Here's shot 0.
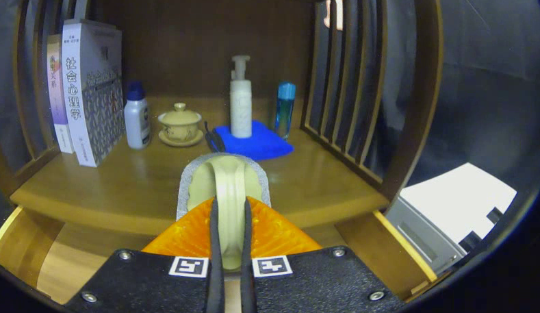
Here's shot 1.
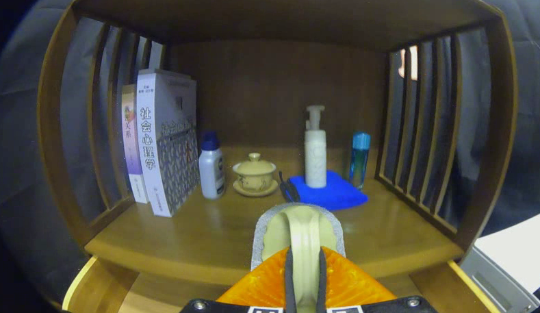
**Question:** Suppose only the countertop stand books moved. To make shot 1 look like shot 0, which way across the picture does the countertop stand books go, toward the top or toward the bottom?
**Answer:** toward the top

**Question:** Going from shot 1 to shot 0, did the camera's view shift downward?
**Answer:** yes

